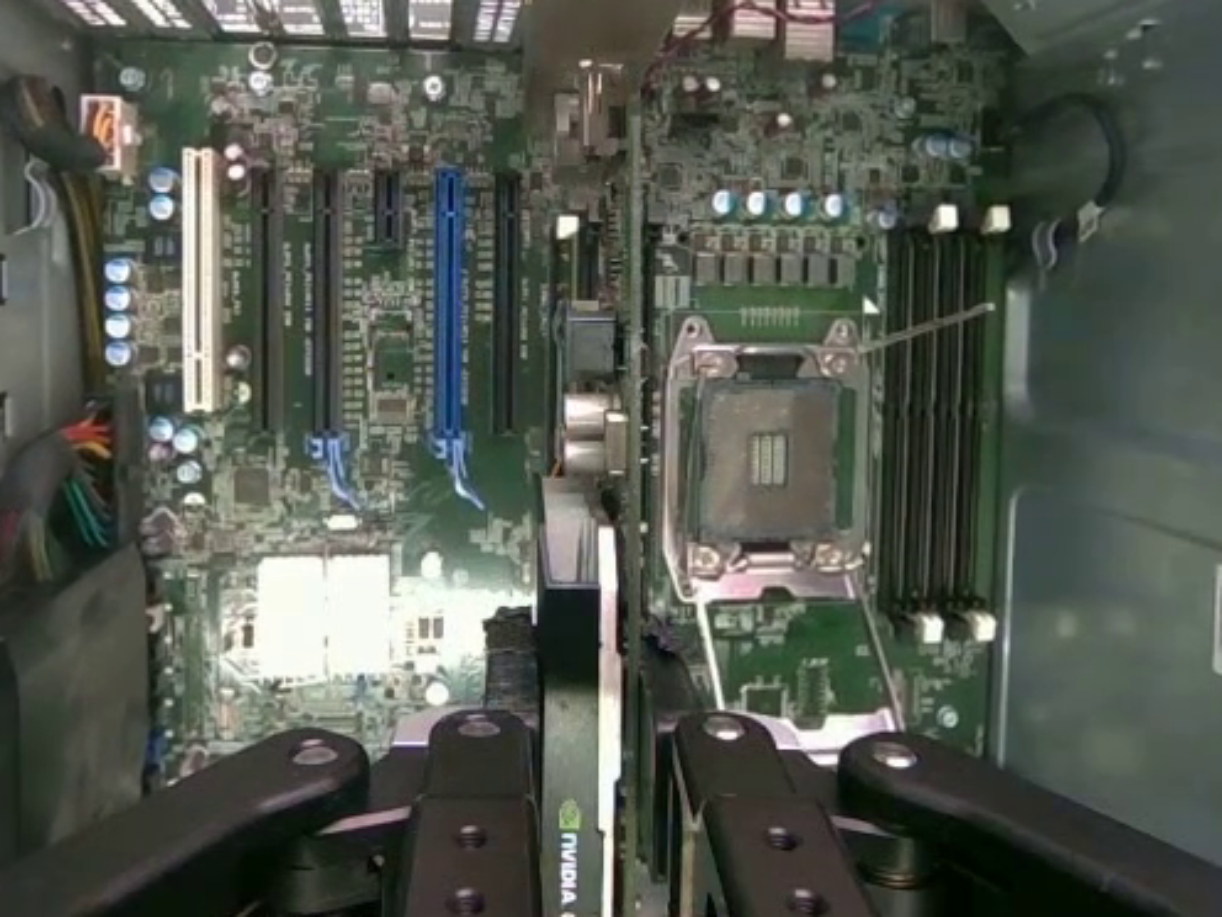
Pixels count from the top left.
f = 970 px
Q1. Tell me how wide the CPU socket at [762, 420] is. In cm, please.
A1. The CPU socket at [762, 420] measures 7.8 cm across.

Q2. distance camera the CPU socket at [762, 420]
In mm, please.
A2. The CPU socket at [762, 420] appears at a camera distance of 351 mm.

